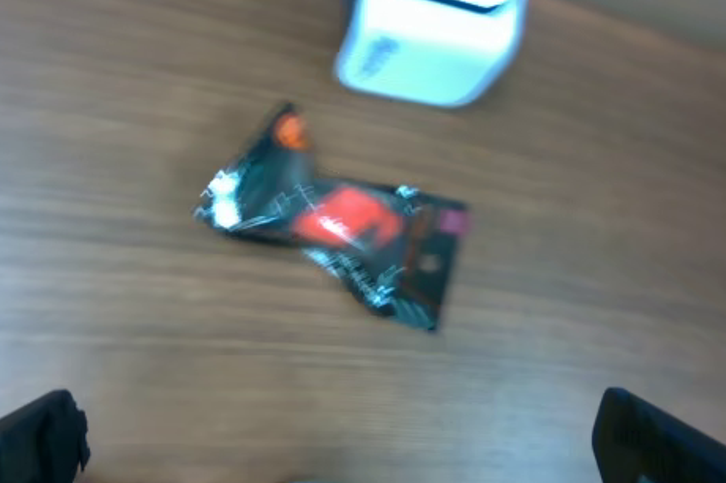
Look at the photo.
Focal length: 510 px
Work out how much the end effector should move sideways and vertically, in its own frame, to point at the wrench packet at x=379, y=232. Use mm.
22 right, 49 down
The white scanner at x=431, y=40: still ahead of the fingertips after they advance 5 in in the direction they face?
Yes.
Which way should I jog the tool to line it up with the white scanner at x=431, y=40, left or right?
right
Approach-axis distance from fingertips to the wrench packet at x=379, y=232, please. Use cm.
18.1
